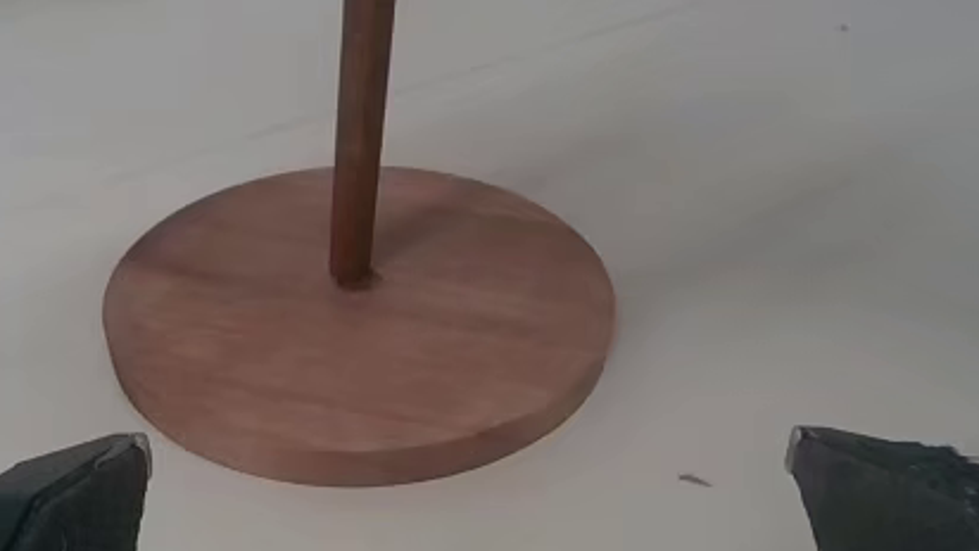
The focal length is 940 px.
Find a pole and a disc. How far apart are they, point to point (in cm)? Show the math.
Pole: at (371, 79), depth ≈ 21.0 cm
Disc: at (286, 376), depth ≈ 22.0 cm
Offset across the image ≈ 7.0 cm
Depth offset = 22.0 - 21.0 = 1.0 cm
Distance = sqrt(offset across the image^2 + depth offset^2) = sqrt(7.0^2 + 1.0^2) = 7.1 cm
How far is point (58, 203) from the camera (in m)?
0.30
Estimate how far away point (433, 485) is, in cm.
20.6
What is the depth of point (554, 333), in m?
0.23
